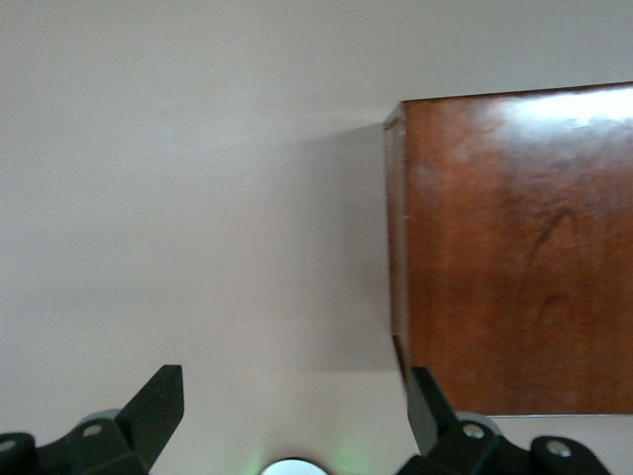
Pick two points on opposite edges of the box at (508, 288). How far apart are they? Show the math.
Actual size ≈ 33.7 cm
Edge pixels: (508, 93), (508, 414)
Apparent size = 414 − 93 = 321 px
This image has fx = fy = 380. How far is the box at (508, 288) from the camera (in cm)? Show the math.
Depth = focal length × actual size ÷ apparent size = 380 × 33.7 ÷ 321 = 39.9 cm
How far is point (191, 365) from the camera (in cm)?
67.6
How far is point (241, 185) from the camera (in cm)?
60.5
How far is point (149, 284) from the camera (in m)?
0.65
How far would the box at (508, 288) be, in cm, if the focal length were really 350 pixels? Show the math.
Depth = focal length × actual size ÷ apparent size = 350 × 33.7 ÷ 321 = 36.7 cm
